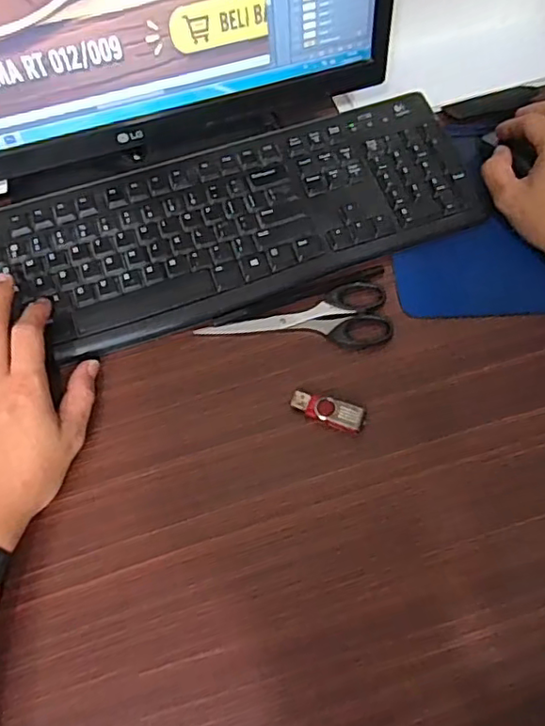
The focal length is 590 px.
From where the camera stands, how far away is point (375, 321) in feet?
1.52

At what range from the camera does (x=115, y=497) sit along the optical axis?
0.42 meters

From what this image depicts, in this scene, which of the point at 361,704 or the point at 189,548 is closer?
the point at 361,704

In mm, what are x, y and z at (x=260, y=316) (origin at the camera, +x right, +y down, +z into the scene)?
(-10, -39, 472)

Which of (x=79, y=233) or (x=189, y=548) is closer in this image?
(x=189, y=548)

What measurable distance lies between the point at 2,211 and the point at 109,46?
0.18 meters

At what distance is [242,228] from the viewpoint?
485 millimetres

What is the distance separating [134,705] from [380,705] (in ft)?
0.48

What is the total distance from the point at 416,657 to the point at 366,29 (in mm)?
446

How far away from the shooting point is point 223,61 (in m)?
0.43

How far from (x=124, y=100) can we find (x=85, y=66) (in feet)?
0.12

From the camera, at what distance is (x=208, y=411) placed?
1.462 ft

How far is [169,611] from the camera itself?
38.7cm

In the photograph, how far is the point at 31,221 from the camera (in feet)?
1.60

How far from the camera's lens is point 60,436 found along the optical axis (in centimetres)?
40.5

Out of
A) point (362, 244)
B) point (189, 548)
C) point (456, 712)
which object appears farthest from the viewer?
point (362, 244)

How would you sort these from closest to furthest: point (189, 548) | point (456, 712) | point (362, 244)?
point (456, 712), point (189, 548), point (362, 244)

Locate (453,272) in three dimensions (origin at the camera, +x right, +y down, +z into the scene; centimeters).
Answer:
(15.1, -7.7, 48.5)

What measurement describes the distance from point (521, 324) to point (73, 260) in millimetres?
366

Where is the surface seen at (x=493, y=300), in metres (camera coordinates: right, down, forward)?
(0.181, -0.052, 0.476)

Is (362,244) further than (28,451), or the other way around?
(362,244)

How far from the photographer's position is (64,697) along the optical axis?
1.190 feet

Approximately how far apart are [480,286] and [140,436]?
0.30 metres
